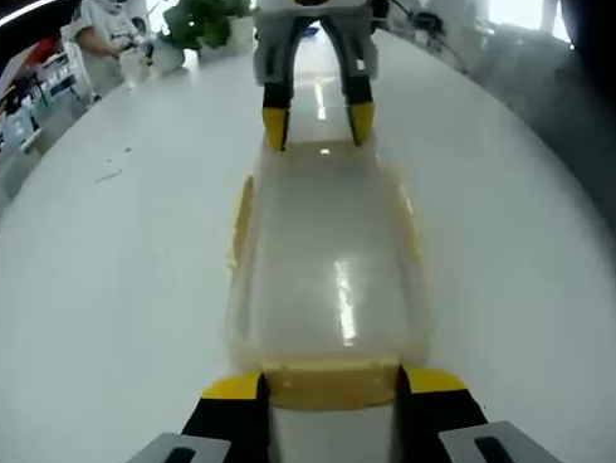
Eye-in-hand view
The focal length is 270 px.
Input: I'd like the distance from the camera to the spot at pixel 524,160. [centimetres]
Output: 22.4cm.
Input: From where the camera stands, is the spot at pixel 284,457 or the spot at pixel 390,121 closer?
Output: The spot at pixel 284,457.
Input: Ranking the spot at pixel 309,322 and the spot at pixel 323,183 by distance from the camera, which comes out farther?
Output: The spot at pixel 323,183.
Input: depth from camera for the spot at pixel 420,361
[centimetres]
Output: 11.2cm.
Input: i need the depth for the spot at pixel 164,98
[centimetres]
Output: 47.6cm.
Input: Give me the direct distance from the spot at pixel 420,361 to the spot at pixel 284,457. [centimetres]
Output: 8.5cm.
